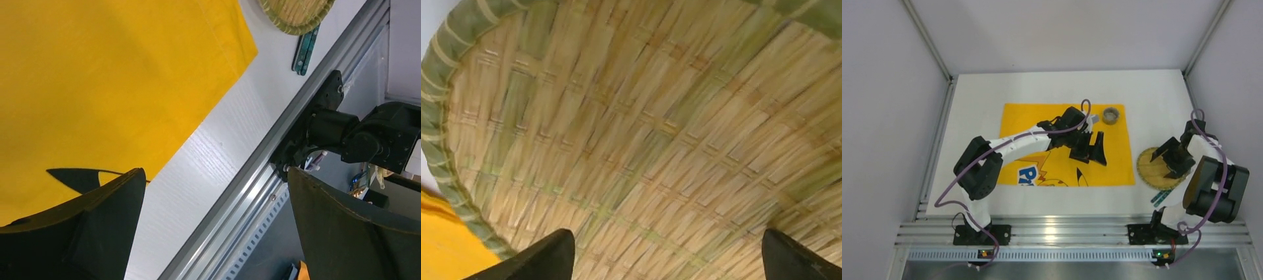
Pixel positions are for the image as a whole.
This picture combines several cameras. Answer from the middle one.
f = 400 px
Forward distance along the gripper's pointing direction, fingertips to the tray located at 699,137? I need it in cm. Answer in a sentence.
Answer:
The along-axis distance from the fingertips to the tray located at 699,137 works out to 0.7 centimeters.
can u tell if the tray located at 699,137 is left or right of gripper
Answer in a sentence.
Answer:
Relative to the gripper, the tray located at 699,137 is on the right.
